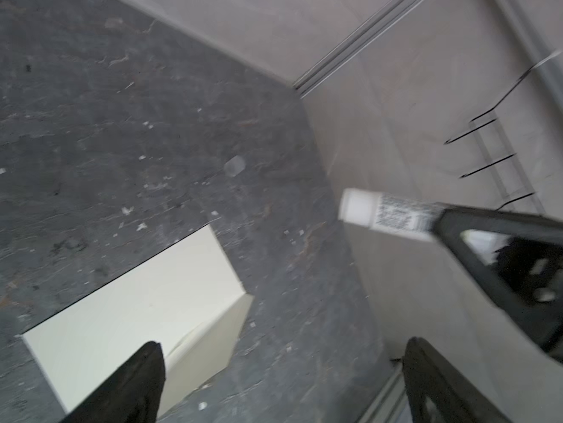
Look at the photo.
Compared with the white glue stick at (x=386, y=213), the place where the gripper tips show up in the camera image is lower.
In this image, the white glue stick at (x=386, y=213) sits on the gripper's right.
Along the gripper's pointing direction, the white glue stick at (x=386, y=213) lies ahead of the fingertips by 10.1 centimeters.
